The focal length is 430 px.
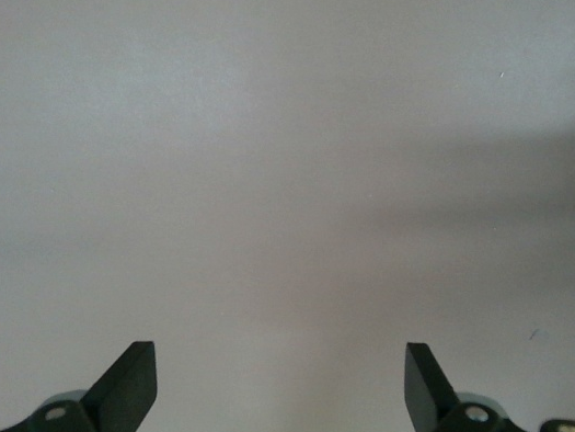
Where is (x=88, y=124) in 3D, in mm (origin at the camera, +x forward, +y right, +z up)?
(575, -266, 123)

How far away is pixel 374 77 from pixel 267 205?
220 millimetres

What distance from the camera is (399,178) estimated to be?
567 millimetres

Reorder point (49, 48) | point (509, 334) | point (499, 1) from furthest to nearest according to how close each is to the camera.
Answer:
point (509, 334)
point (49, 48)
point (499, 1)

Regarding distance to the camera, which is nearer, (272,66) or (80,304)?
(272,66)

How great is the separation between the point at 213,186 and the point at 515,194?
0.414 meters

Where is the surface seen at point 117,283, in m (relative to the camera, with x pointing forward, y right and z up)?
(0.629, -0.246, -0.098)

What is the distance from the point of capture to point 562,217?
1.865 ft

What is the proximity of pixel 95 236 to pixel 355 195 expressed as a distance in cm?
37.0

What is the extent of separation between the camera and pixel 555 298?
59.8 cm

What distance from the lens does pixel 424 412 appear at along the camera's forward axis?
0.126m

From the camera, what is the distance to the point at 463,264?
59.2 cm

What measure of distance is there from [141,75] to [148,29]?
0.189 ft

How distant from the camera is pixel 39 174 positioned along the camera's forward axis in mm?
596

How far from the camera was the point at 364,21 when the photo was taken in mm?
523

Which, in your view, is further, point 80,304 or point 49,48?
point 80,304

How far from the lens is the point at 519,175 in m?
0.559

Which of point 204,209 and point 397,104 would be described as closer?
point 397,104

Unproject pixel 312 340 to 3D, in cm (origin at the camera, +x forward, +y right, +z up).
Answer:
(63.4, 3.8, -18.5)

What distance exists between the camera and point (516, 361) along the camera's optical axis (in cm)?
62.5

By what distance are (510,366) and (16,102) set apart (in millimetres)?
795

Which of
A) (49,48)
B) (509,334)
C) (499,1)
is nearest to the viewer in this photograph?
(499,1)

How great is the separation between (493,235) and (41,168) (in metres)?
0.633
